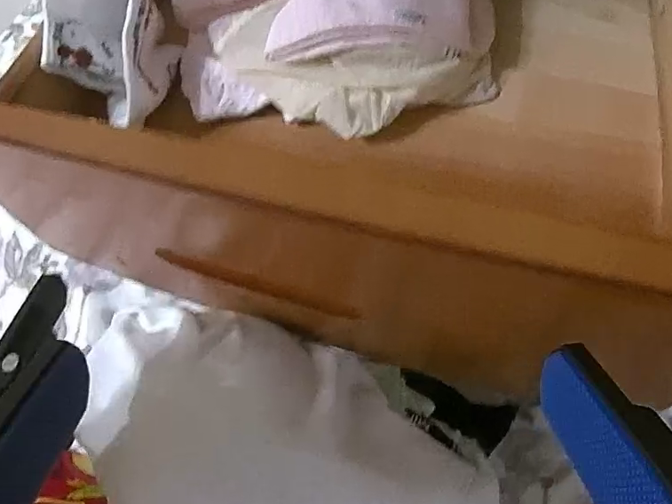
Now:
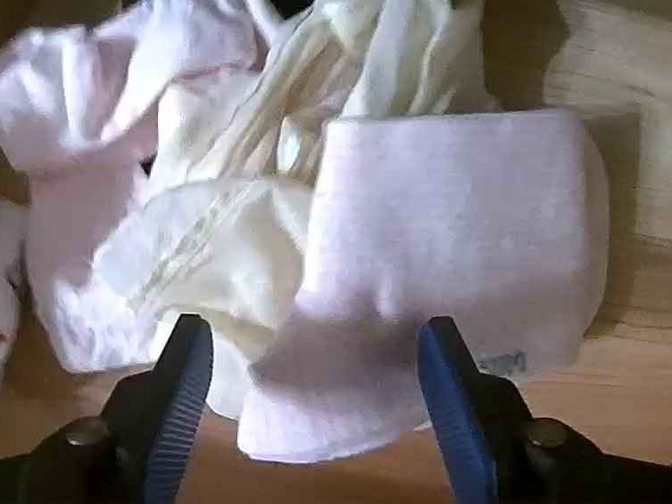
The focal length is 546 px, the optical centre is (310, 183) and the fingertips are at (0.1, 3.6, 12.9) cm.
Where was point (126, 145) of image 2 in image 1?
out of view
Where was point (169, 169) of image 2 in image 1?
out of view
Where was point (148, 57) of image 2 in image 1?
out of view
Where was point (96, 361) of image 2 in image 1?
[219, 108]
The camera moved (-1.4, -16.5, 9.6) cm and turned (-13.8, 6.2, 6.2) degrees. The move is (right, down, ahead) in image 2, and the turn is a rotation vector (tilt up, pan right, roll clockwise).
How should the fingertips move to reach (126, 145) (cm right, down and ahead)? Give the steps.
Same point in image 1: out of view, so can't triangulate
Estimated depth ≈ 17.6 cm
Right of the camera ≈ -6.2 cm
Down from the camera ≈ -1.3 cm
From the fingertips = (right, down, depth) − fingertips = (-6.2, -1.3, 17.6) − (0.1, 3.6, 12.9) = (-6.3, -4.9, 4.7) cm
If I closed now, would that point be between the fingertips? no
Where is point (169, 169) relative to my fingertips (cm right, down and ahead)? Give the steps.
Same point in image 1: out of view, so can't triangulate
Estimated depth ≈ 15.7 cm
Right of the camera = (x − centre x) × depth / focal length = (169 − 310) × 15.7 / 546 = -4.1 cm
Down from the camera = (y − centre y) × depth / focal length = (169 − 183) × 15.7 / 546 = -0.4 cm
From the fingertips = (right, down, depth) − fingertips = (-4.1, -0.4, 15.7) − (0.1, 3.6, 12.9) = (-4.2, -4.0, 2.8) cm
If I closed now, would that point be between the fingertips? no
